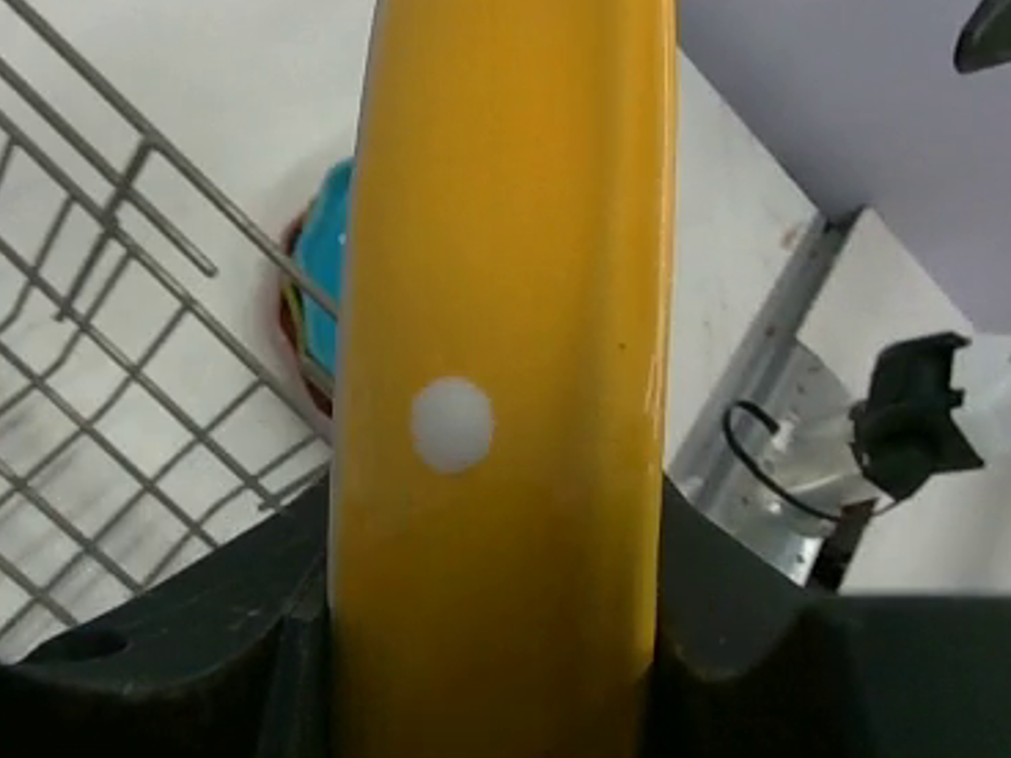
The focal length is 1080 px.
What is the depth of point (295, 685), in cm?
7.9
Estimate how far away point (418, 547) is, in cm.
8.5
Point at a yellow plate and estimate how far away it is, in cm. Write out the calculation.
Location: (512, 201)
Endpoints: (343, 314), (664, 328)
Apparent size = √((664 − 343)² + (328 − 314)²) = 321 px
Actual size ≈ 2.7 cm
Depth = focal length × actual size ÷ apparent size = 1080 × 2.7 ÷ 321 = 9.1 cm
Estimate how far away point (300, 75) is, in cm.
65.7
